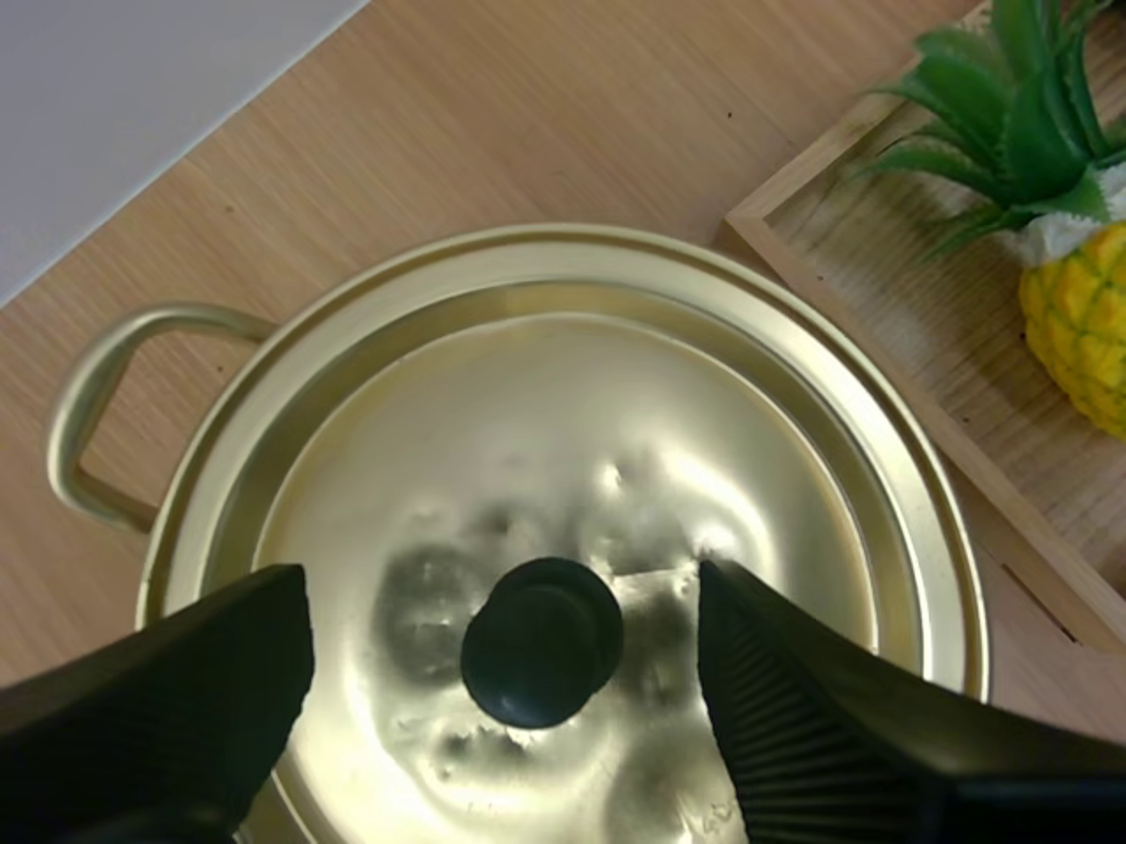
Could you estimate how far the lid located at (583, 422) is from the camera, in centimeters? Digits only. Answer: 14.7
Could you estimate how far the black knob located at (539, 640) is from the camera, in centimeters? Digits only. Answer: 11.2
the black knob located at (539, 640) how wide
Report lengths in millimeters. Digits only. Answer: 23
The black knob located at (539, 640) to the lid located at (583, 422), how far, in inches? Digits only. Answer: 2.0
